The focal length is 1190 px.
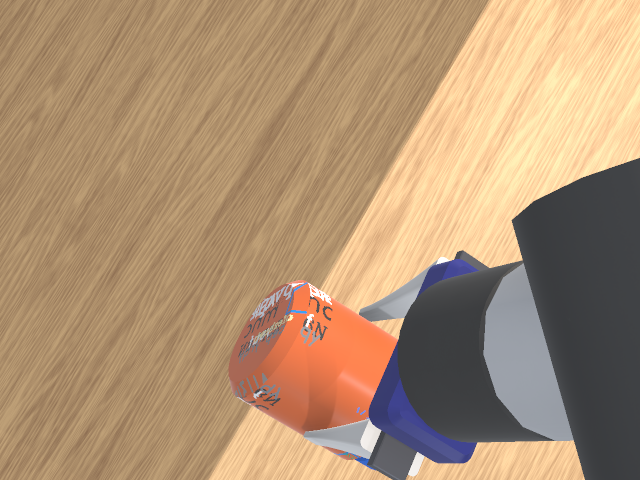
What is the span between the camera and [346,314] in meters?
0.63

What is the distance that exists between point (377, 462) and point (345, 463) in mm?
440

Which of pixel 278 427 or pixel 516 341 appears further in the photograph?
pixel 278 427

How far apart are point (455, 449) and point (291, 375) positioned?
0.11 metres

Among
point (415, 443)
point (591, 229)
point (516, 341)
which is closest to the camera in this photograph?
point (591, 229)

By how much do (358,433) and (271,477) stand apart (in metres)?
0.43

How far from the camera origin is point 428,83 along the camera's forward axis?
197.9 centimetres

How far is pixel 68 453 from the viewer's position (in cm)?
184.4

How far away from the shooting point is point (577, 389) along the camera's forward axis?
0.40 meters

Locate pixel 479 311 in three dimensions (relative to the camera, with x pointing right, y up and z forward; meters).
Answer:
(0.063, -0.028, 0.472)

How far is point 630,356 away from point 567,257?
40mm

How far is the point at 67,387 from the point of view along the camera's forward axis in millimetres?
1869

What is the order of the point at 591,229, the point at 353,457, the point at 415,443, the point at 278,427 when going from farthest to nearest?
the point at 278,427
the point at 353,457
the point at 415,443
the point at 591,229

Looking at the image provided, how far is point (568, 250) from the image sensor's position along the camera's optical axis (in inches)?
15.67

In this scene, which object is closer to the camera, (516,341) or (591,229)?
(591,229)

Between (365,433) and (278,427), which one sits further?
(278,427)

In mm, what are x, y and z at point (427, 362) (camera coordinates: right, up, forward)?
(45, -51, 499)

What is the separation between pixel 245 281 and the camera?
1.90m

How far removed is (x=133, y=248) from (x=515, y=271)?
1498mm

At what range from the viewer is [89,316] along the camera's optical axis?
189.6 centimetres

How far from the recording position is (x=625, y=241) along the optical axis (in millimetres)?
384

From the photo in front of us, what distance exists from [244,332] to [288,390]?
59 mm

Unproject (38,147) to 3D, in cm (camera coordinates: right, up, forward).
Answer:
(-46.4, 15.3, 196.7)
